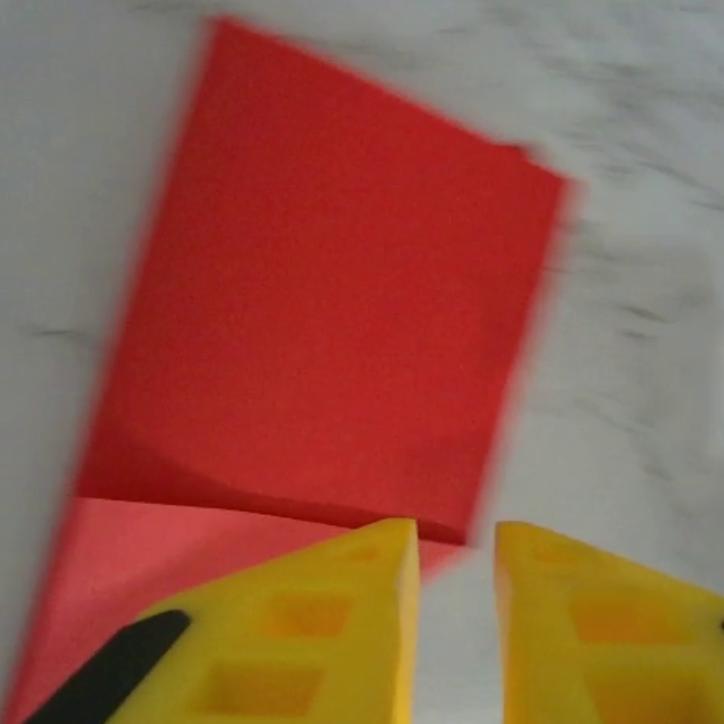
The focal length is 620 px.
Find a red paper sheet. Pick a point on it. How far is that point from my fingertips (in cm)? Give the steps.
Where the fingertips would meet: pixel (457, 553), depth ≈ 9.5 cm
Red paper sheet: pixel (332, 293), depth ≈ 15.0 cm
Ahead = object depth - fingertip depth = 15.0 - 9.5 = 5.5 cm
Right of the fingertips ≈ -3.0 cm
Down from the fingertips ≈ -4.6 cm
Total distance = √(ahead² + right² + down²) = √(5.5² + (-3.0)² + (-4.6)²) = 7.8 cm
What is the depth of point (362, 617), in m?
0.06
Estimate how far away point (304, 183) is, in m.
0.15
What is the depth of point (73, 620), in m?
0.14
